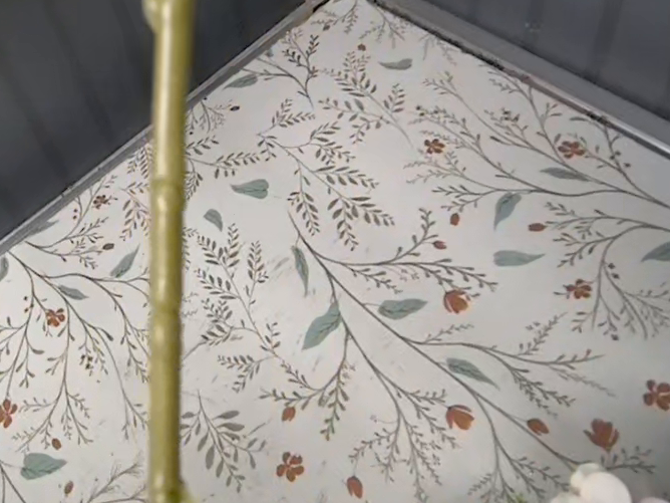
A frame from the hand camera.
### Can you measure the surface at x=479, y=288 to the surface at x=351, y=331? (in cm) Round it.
Roughly 9 cm.

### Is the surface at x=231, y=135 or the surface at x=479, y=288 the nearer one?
The surface at x=479, y=288.

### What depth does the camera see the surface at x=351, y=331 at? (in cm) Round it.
Roughly 48 cm.

